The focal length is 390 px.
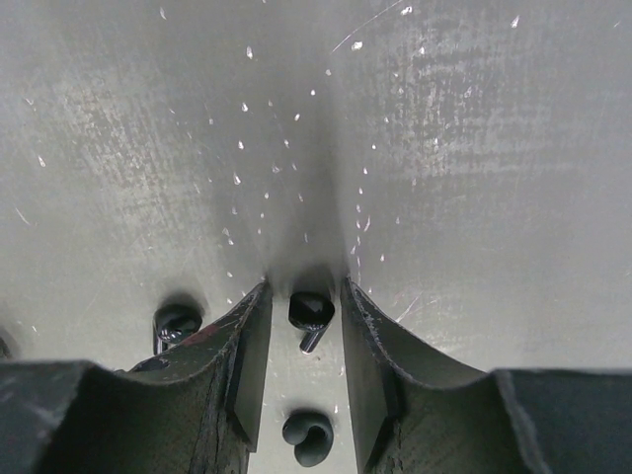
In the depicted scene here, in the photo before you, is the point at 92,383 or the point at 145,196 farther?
the point at 145,196

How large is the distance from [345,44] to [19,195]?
11.9 cm

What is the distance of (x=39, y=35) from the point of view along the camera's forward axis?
108 mm

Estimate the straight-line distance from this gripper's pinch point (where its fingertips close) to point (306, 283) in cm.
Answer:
0.3

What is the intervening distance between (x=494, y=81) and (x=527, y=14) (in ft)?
0.060

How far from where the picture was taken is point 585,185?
13.1cm

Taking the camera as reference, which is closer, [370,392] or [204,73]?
[370,392]

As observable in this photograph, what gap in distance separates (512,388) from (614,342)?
0.177 metres

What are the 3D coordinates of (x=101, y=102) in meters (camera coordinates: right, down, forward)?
(-0.066, -0.042, 0.117)

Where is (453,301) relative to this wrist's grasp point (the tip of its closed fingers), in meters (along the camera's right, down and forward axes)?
(0.059, 0.004, 0.006)

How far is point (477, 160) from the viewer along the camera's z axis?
0.127 m

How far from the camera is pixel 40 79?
0.373 feet

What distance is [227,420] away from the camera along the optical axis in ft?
0.225

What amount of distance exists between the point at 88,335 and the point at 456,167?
16.0cm

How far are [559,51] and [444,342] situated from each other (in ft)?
0.371

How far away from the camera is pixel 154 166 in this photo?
0.127m

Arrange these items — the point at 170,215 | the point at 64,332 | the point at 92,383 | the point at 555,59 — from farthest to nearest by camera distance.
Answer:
1. the point at 64,332
2. the point at 170,215
3. the point at 555,59
4. the point at 92,383

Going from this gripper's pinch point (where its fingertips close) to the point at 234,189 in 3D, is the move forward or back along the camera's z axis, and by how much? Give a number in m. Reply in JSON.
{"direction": "back", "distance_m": 0.018}

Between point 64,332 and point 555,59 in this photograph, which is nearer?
point 555,59

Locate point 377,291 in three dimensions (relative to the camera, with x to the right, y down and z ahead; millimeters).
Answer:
(24, 20, 152)

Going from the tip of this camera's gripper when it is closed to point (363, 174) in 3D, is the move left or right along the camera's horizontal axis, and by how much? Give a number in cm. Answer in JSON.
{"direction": "right", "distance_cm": 2.0}

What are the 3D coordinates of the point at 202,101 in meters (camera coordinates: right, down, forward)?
(-0.034, -0.042, 0.117)

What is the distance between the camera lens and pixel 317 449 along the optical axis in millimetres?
183

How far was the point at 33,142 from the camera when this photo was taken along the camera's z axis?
12.3 cm

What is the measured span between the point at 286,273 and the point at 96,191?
0.072 meters

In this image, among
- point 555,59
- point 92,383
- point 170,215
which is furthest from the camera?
point 170,215

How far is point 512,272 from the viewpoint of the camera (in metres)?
0.148
